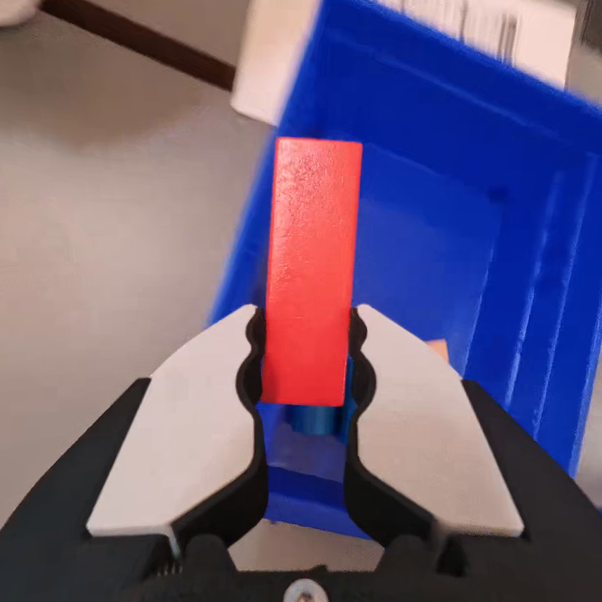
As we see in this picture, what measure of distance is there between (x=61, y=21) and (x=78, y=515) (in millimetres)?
352

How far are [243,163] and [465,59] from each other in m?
0.159

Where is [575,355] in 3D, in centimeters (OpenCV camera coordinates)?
(16.4, 3.4, 22.8)

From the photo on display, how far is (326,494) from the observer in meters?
0.251

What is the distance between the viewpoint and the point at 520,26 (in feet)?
1.203

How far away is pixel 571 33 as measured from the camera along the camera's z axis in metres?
0.375

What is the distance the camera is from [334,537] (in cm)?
27.9

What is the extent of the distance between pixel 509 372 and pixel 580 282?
0.072 meters

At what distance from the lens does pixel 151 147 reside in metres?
0.294

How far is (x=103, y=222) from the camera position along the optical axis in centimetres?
28.1

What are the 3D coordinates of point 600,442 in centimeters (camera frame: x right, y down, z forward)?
(28.5, 13.6, 35.5)

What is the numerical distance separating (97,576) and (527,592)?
61 millimetres

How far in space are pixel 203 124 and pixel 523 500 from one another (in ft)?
1.020

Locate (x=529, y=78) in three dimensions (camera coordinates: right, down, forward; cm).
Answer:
(13.3, -12.6, 23.6)

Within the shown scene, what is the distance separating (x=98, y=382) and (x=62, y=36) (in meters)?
0.244

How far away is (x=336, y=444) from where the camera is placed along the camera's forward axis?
0.288 metres

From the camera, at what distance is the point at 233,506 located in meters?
0.067

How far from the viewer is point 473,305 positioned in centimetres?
32.1
